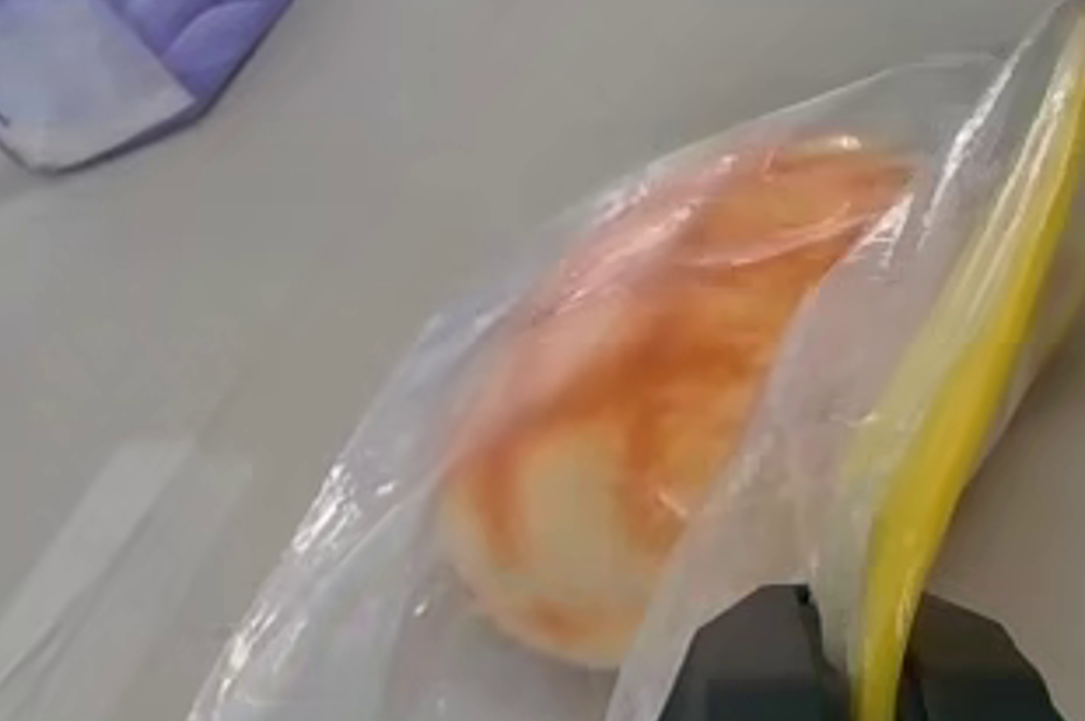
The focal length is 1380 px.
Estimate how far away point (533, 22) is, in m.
0.38
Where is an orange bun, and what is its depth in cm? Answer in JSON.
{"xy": [610, 404], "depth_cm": 19.8}
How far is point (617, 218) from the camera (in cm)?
23.5
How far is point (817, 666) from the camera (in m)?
0.08
